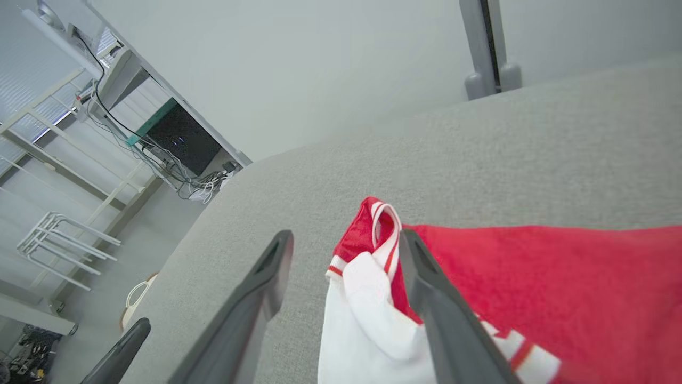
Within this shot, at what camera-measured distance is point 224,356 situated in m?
0.054

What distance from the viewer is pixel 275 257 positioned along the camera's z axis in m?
0.084
